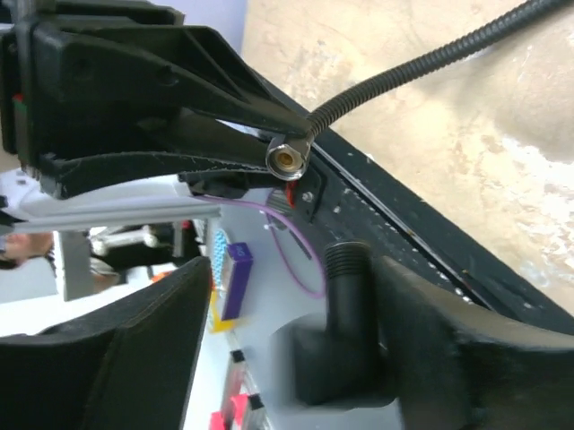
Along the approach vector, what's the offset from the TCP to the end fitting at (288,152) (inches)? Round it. approx. 3 inches
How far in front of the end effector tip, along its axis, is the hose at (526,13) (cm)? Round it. approx. 15 centimeters
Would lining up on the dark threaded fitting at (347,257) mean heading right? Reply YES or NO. YES
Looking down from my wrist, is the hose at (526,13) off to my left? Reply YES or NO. NO
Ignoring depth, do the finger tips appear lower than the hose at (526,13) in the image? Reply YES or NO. YES
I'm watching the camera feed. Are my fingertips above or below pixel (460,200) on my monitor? below
